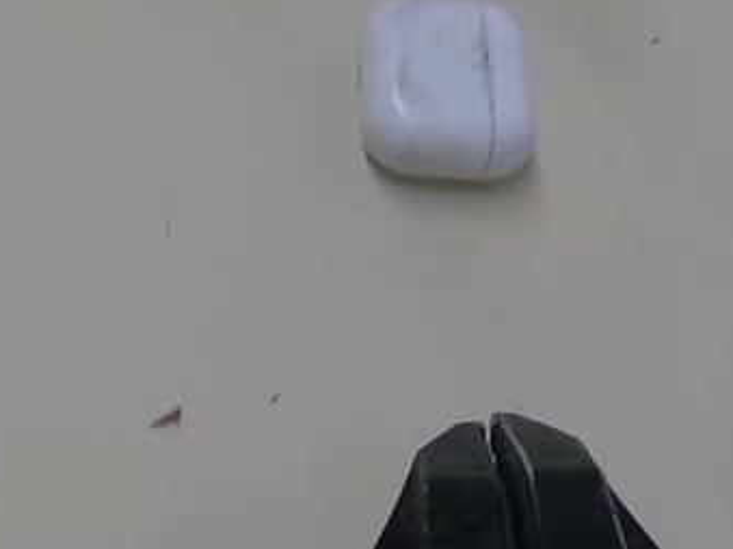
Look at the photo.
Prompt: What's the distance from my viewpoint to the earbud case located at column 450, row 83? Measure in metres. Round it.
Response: The z-distance from the camera to the earbud case located at column 450, row 83 is 0.22 metres.

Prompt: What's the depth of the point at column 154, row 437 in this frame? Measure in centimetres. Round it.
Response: From the lens, the point at column 154, row 437 is about 18 centimetres away.

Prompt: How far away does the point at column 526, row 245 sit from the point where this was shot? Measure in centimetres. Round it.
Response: The camera sees the point at column 526, row 245 at a depth of 21 centimetres.

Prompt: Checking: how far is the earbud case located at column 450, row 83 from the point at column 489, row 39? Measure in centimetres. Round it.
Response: The estimated distance from the point at column 489, row 39 to the earbud case located at column 450, row 83 is 2 centimetres.

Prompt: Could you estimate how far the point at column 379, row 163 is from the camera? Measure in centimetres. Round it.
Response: The estimated depth of the point at column 379, row 163 from the camera is 22 centimetres.

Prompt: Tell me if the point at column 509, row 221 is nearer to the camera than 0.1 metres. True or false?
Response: false

